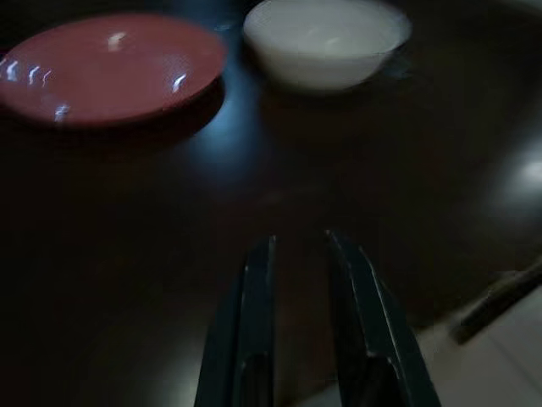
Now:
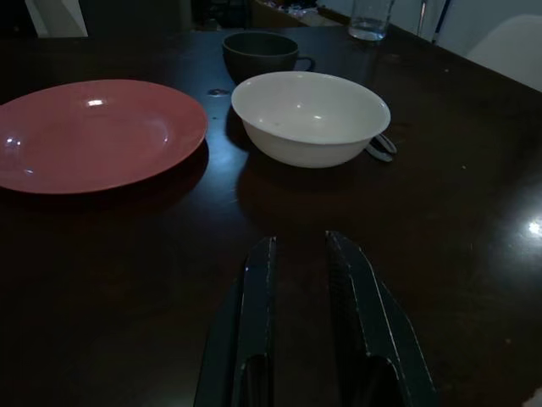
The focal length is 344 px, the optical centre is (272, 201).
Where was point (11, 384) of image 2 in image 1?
[96, 272]
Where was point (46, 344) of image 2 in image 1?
[116, 242]
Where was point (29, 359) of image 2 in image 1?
[105, 253]
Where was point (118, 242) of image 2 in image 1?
[161, 159]
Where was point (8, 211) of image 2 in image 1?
[50, 140]
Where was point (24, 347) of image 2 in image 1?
[99, 245]
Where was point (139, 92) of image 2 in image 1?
[149, 26]
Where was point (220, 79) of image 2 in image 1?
[226, 10]
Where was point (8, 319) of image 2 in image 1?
[77, 225]
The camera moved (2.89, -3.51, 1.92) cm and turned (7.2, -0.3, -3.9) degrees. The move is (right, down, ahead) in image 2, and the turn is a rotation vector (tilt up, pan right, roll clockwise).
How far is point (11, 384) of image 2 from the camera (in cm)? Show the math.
Same point in image 1: (96, 272)
Lens distortion: small
With the camera's turn undone = (96, 272) rotated by (-7.2, 0.3, 3.9) degrees = (87, 306)
Parallax in y = 306 − 384 = -78 px
Pixels from centre = 306 − 201 = 105 px
Depth = (focal length × move down − pixels from centre × move ahead) ÷ parallax = (344 × (-3.51) − 105 × 1.92) ÷ (-78) = (-1207.44 − 201.6) ÷ (-78) = -1409.04 ÷ (-78) = 18.1 cm
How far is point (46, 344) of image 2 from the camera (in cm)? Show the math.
Same point in image 1: (116, 242)
Lens distortion: small
With the camera's turn undone = (116, 242) rotated by (-7.2, 0.3, 3.9) degrees = (111, 276)
Parallax in y = 276 − 344 = -68 px
Pixels from centre = 276 − 201 = 75 px
Depth = (focal length × move down − pixels from centre × move ahead) ÷ parallax = (344 × (-3.51) − 75 × 1.92) ÷ (-68) = (-1207.44 − 144) ÷ (-68) = -1351.44 ÷ (-68) = 19.9 cm
